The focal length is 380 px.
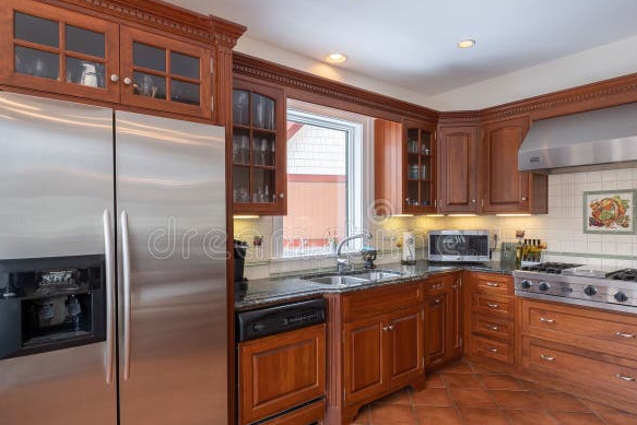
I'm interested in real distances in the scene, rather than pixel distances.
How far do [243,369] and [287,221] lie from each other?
1.39 meters

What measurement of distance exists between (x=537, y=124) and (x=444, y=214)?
3.76 feet

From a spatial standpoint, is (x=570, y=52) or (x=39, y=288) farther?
(x=570, y=52)

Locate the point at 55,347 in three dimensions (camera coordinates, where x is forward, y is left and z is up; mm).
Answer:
(1477, 1051, -542)

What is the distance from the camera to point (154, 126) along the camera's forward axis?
1732 mm

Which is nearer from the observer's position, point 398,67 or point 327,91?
point 327,91

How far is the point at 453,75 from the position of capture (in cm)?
380

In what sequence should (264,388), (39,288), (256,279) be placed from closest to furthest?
1. (39,288)
2. (264,388)
3. (256,279)

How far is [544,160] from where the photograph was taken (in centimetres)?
316

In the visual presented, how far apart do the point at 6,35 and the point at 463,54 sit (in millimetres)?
3093

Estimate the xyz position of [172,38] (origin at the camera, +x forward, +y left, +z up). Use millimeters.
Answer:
(1862, 708, 834)

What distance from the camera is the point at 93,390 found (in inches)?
60.8

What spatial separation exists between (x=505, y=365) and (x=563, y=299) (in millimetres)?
800

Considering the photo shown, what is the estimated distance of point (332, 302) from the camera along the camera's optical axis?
241 centimetres

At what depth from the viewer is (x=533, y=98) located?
11.1ft

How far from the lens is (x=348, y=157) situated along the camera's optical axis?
12.2 feet

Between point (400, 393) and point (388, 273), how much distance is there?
3.09 feet

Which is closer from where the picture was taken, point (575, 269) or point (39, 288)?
point (39, 288)

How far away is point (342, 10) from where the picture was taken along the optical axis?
254 cm

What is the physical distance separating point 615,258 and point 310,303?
8.79 ft

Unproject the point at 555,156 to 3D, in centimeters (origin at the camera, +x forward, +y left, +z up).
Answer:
(309, -189, 44)

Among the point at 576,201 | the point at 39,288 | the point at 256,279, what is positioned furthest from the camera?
the point at 576,201

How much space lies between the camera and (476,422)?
8.16ft
